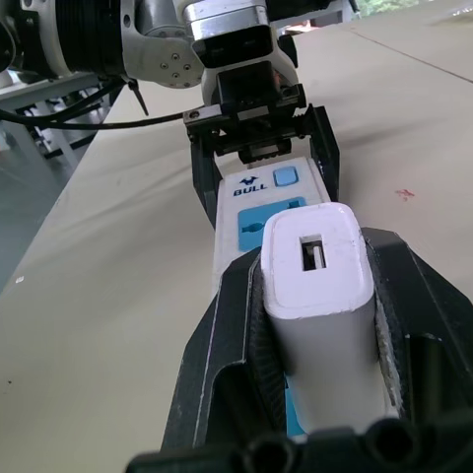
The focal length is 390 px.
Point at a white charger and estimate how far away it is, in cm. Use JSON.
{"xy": [320, 304], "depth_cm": 7.3}
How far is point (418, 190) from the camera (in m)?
0.222
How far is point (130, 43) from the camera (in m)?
0.258
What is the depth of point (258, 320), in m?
0.070
